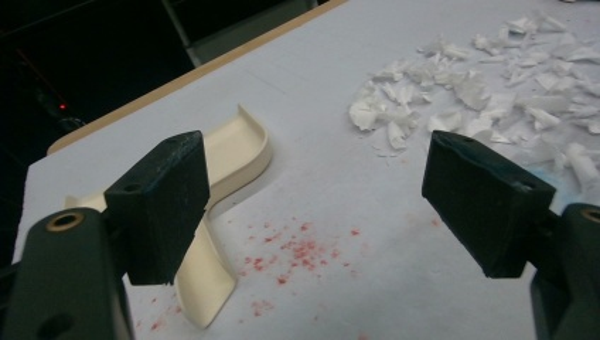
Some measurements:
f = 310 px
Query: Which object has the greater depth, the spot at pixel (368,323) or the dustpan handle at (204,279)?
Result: dustpan handle at (204,279)
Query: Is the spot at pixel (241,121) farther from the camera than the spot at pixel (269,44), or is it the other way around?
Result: spot at pixel (269,44)
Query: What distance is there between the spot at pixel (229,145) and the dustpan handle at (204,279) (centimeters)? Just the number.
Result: 14
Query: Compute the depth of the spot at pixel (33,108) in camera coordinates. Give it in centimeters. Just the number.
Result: 142
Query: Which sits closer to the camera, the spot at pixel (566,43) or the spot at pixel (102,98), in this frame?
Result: spot at pixel (566,43)
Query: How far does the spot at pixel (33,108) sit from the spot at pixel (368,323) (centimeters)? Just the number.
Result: 184
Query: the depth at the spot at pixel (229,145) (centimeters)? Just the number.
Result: 28
